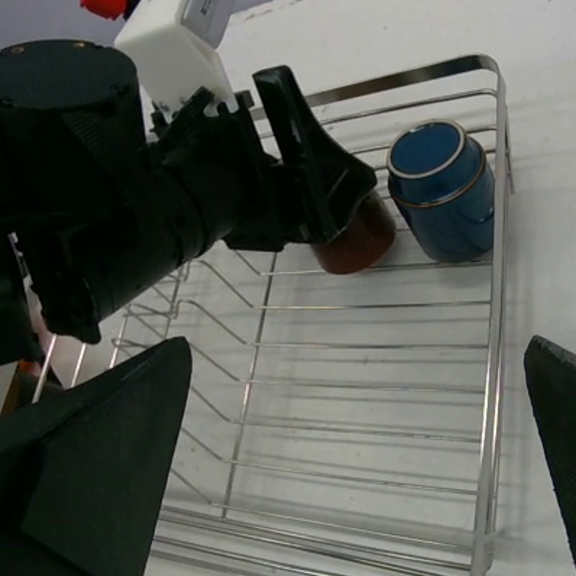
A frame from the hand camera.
- If the blue mug slid a bit rightward in the camera's view, would the room between it and the gripper become larger or smaller?
A) larger B) smaller
- A) larger
- Which side edge, right or left, would the blue mug leave the frame through if it took the longest horizontal path out?
A) left B) right
- A) left
